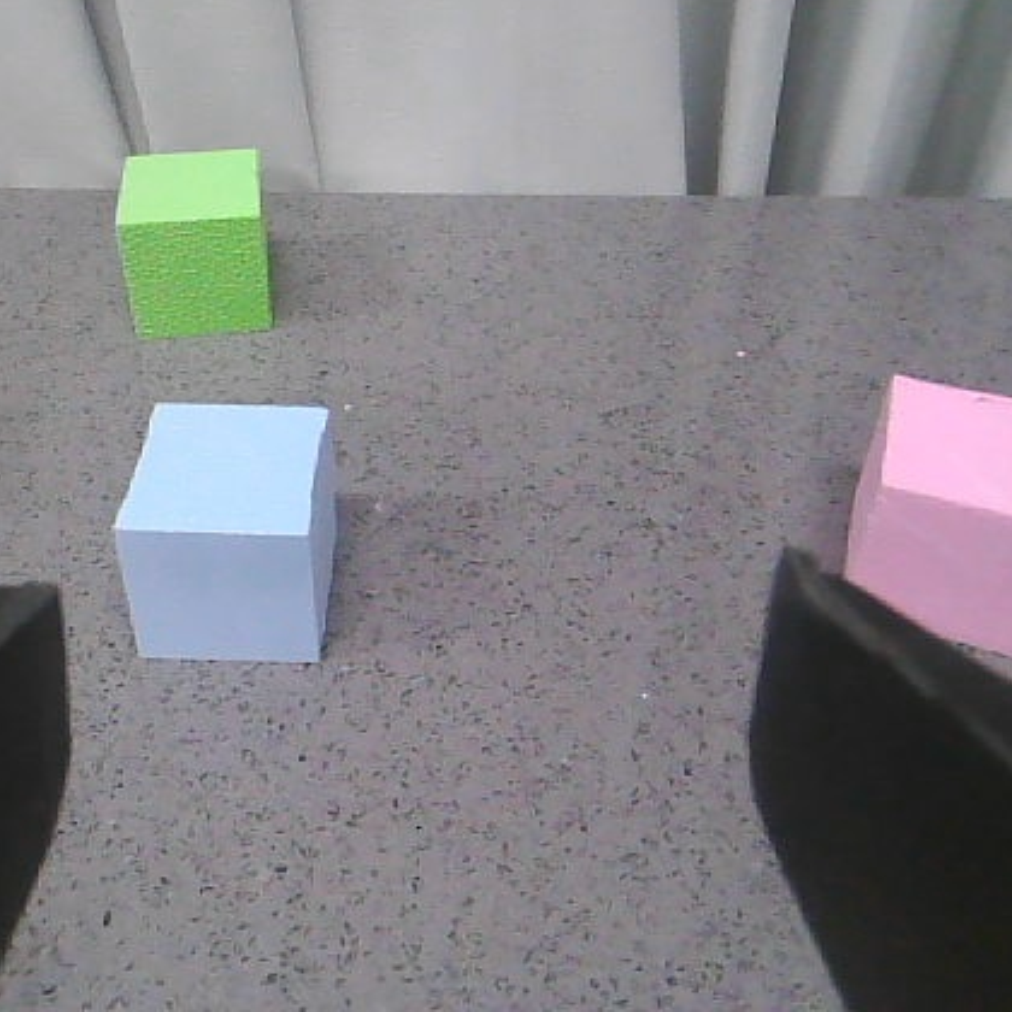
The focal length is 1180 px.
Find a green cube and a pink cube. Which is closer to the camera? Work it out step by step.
Green cube: pixel (193, 244), depth ≈ 50.7 cm
Pink cube: pixel (977, 514), depth ≈ 36.0 cm
Compare the depths: 36.0 < 50.7
Answer: pink cube
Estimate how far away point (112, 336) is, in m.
0.540
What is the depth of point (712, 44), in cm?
60.3
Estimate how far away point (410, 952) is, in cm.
31.5
